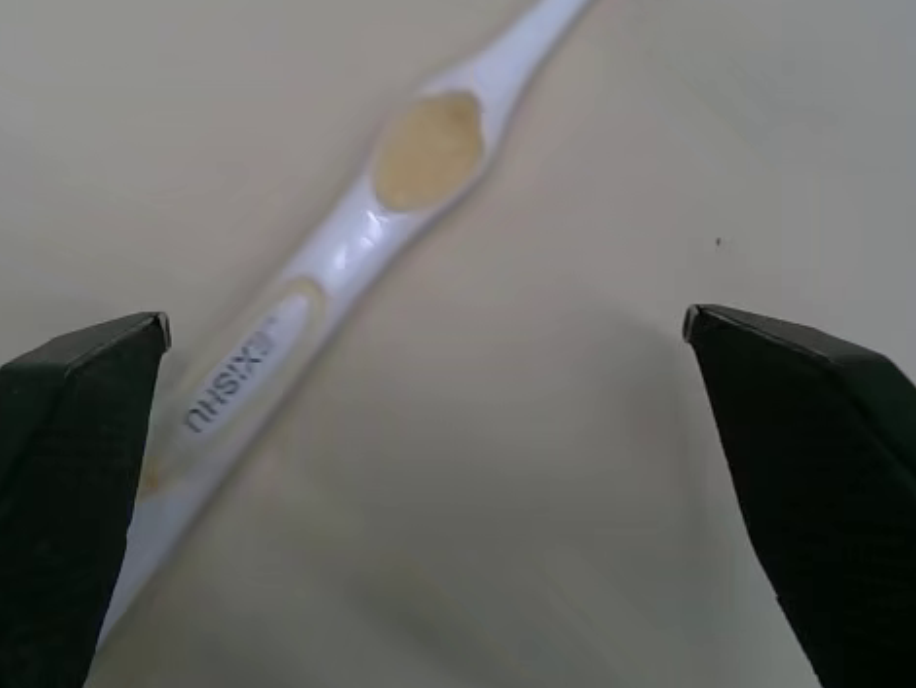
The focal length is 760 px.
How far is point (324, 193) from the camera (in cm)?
11.9
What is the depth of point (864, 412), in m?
0.07
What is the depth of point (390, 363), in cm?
11.2
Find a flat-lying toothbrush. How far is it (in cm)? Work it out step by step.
Pixel: (390, 201)
Edge pixels: (368, 162), (437, 219)
Size in the image = sqrt((437 - 368)^2 + (219 - 162)^2) = 89 px
Actual size ≈ 1.4 cm
Distance = focal length * actual size / size in the image = 760 * 1.4 / 89 = 12.0 cm
